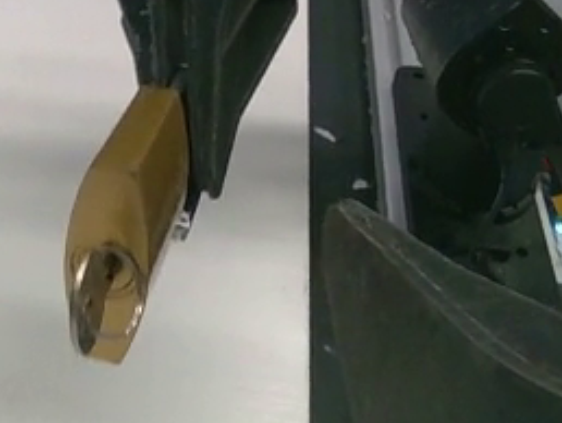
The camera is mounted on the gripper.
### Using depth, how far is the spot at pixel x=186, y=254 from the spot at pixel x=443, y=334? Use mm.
373

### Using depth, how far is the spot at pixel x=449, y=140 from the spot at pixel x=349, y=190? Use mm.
76

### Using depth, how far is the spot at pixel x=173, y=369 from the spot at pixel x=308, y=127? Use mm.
192

